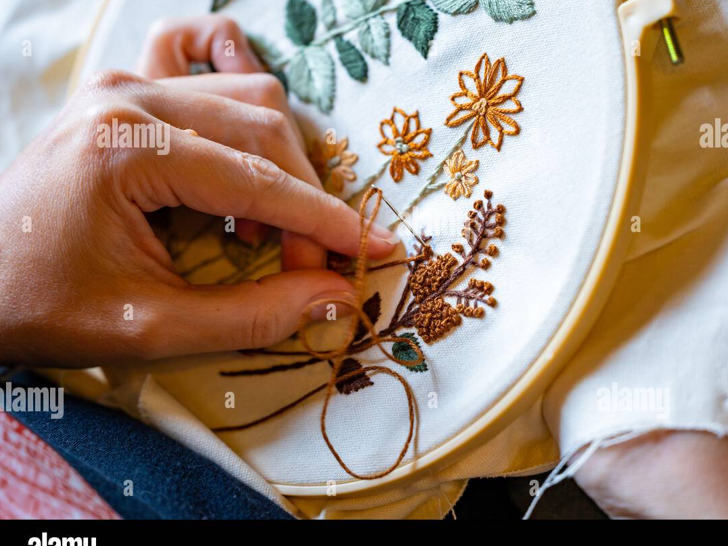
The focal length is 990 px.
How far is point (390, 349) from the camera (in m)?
0.307
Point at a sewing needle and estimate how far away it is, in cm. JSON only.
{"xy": [399, 216], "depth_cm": 31.7}
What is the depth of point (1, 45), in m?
0.417
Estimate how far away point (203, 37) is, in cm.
35.5
